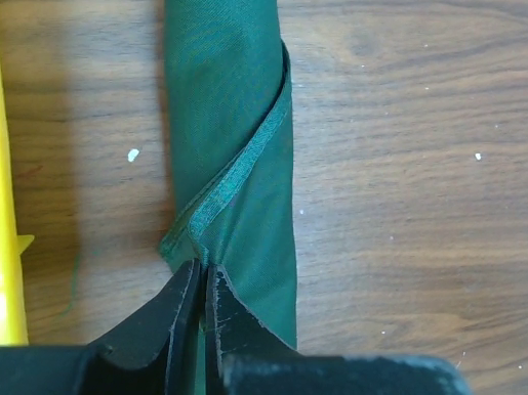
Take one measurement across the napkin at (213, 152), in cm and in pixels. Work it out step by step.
Real size: about 5.6 cm
Endpoints: (171, 152), (292, 152)
Size in the image = 292 - 171 = 121 px
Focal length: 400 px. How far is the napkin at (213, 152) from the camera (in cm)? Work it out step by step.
Distance from the camera = focal length * real size / size in the image = 400 * 5.6 / 121 = 18.5 cm
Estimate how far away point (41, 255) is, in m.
0.177
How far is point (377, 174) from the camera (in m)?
0.211
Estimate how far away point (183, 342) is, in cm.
8.1
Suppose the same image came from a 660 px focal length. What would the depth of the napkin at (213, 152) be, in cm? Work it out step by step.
Distance from the camera = focal length * real size / size in the image = 660 * 5.6 / 121 = 30.5 cm
